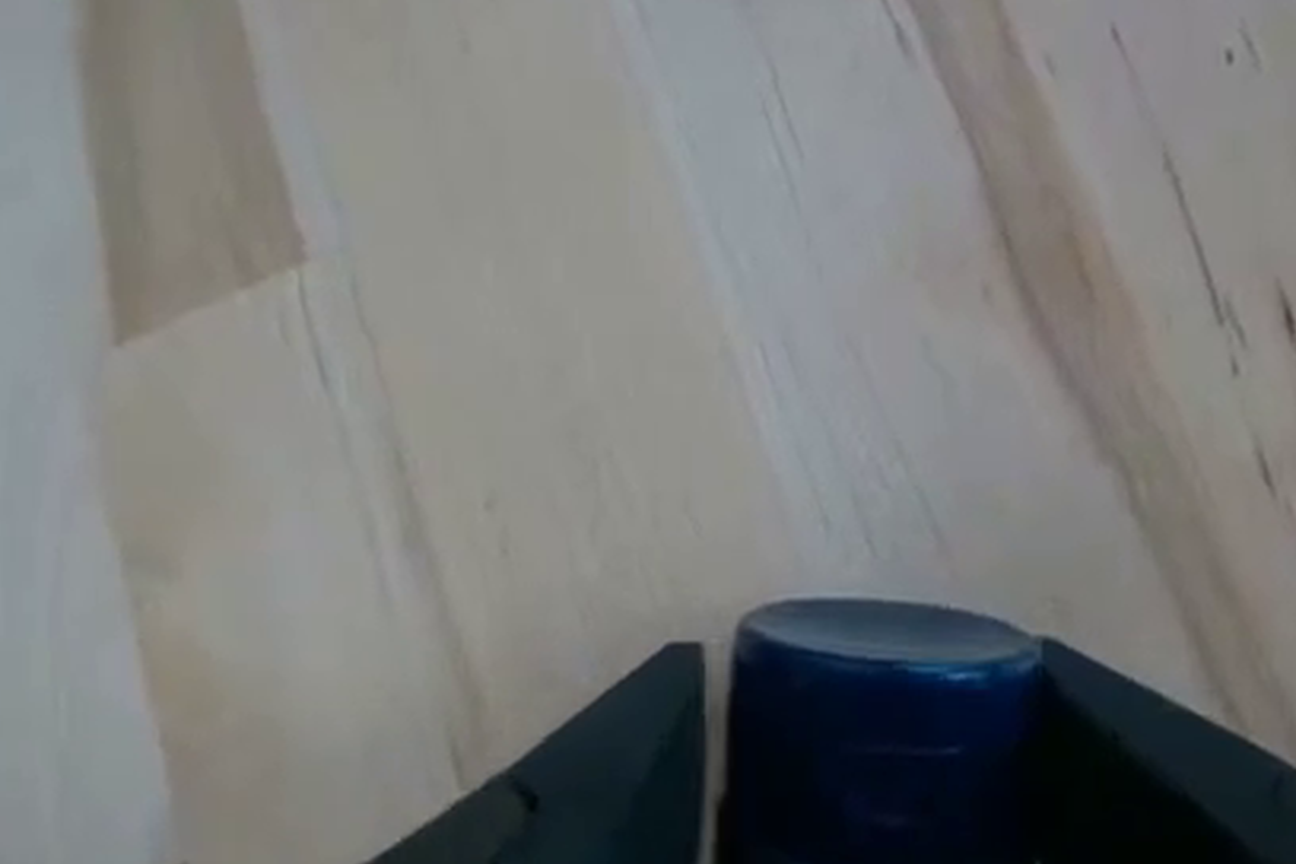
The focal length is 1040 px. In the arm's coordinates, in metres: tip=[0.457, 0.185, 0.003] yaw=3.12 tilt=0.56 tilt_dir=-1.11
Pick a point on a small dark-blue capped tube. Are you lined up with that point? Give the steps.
Small dark-blue capped tube: pixel (875, 786)
Where the gripper would land: (877, 673)
Gap right in the image ≈ 0.004 m
Gap up in the image ≈ -0.008 m
Image right, in the arm's axes = (cos(yaw), sin(yaw)) = (cos(3.12), sin(3.12)) = (-1.000, 0.022)
Image up, in the arm's axes = (-sin(yaw), cos(yaw)) = (-0.022, -1.000)
Move = gap right × image right + gap up × image up = 0.004 × (-1.000, 0.022) + (-0.008) × (-0.022, -1.000) = (-0.004, 0.008) m
New position = tip + move = (0.457, 0.185) + (-0.004, 0.008) = (0.453, 0.193) m
Length of the move = √((-0.004)² + 0.008²) = 0.009 m
Lined up (within 0.02 m)? 0.009 < 0.02, so yes
